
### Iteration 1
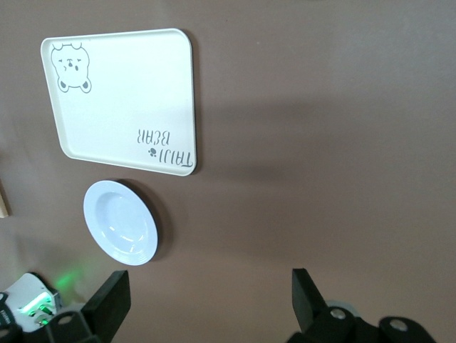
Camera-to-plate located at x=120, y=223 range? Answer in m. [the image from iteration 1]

about 0.676 meters

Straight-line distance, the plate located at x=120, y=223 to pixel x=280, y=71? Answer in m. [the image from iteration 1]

about 0.514 meters


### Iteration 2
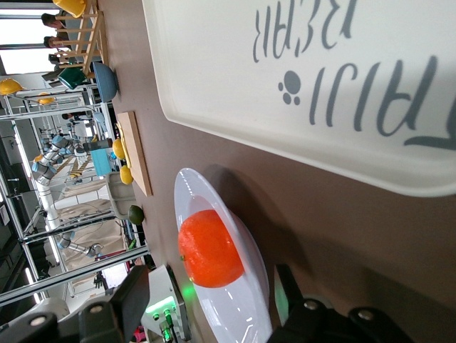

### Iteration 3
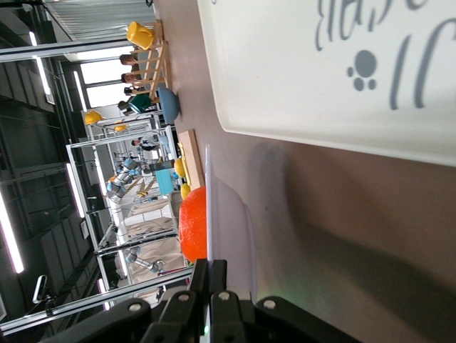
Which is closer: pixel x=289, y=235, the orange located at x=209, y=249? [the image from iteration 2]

pixel x=289, y=235

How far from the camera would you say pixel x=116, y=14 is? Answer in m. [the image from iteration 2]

about 0.627 meters

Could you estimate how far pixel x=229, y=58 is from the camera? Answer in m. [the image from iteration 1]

about 0.450 meters

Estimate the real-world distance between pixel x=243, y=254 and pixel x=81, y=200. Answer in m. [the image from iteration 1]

about 0.461 meters

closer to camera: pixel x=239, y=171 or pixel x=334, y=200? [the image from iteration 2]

pixel x=334, y=200

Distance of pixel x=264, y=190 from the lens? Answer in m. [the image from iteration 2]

about 0.216 meters

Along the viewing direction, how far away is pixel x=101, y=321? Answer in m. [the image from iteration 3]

about 0.100 meters

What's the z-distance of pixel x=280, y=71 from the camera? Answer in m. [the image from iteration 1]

about 0.424 meters

